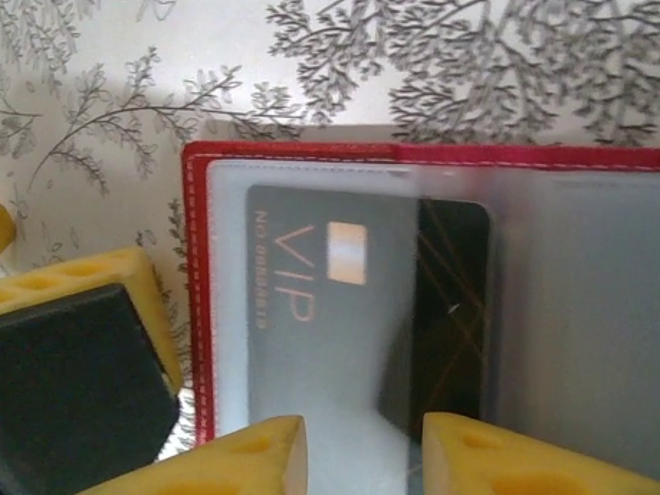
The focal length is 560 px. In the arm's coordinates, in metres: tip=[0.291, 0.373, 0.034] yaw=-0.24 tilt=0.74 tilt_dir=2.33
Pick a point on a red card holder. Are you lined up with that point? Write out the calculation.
Red card holder: pixel (469, 151)
Going straight down, the gripper lands at: (411, 411)
Error right in the image ≈ 0.013 m
Error up in the image ≈ 0.047 m
Image right, in the arm's axes = (cos(yaw), sin(yaw)) = (cos(-0.24), sin(-0.24)) = (0.971, -0.238)
Image up, in the arm's axes = (-sin(yaw), cos(yaw)) = (0.238, 0.971)
Move = error right × image right + error up × image up = 0.013 × (0.971, -0.238) + 0.047 × (0.238, 0.971) = (0.024, 0.043) m
Goal = tip + move = (0.291, 0.373) + (0.024, 0.043) = (0.315, 0.416) m
Length of the move = √(0.024² + 0.043²) = 0.049 m
Lined up (within 0.02 m)? 0.049 ≥ 0.02, so no
